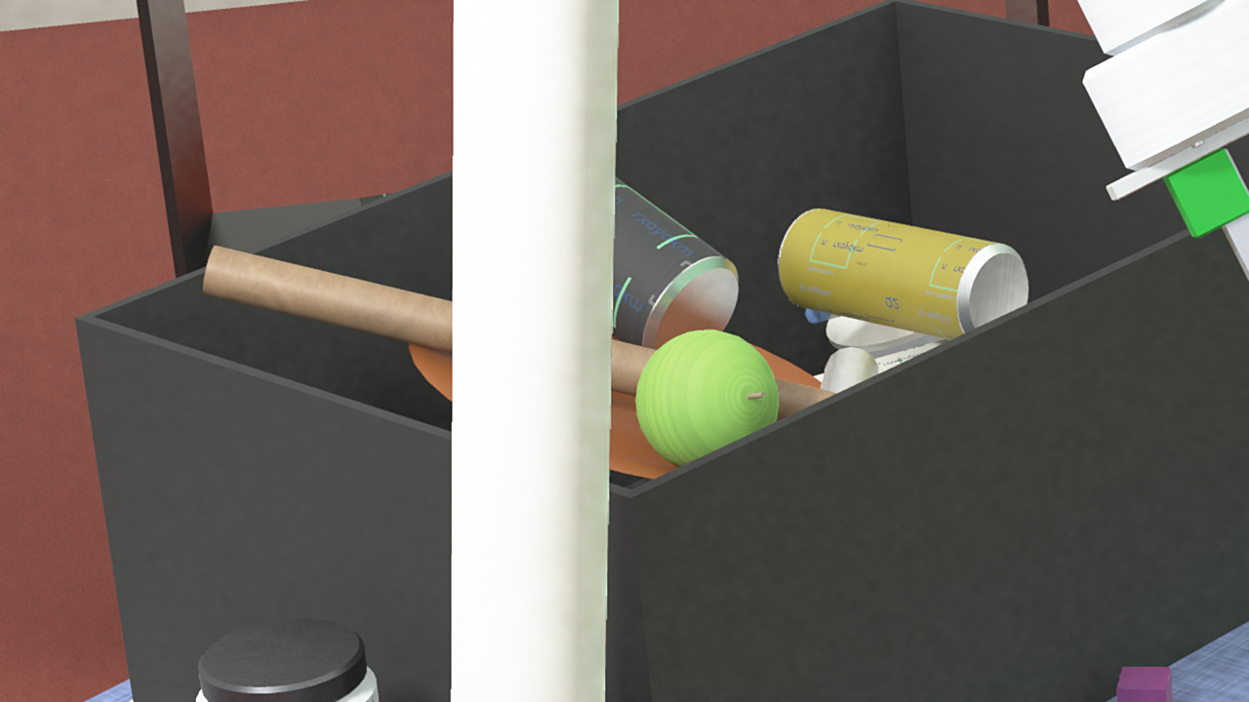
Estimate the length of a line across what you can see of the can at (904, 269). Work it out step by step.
Actual size ~ 5.2 cm
Opposite edges: (893, 326), (913, 226)
Size in the image = sqrt((913 - 893)**2 + (326 - 226)**2) = 102 px
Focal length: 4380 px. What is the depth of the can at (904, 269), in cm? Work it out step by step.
Distance = focal length * actual size / size in the image = 4380 * 5.2 / 102 = 223.3 cm
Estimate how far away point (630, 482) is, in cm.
246.9
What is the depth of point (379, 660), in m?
2.08
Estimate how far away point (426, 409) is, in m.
2.35
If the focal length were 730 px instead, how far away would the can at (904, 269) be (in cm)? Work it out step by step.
Distance = focal length * actual size / size in the image = 730 * 5.2 / 102 = 37.2 cm
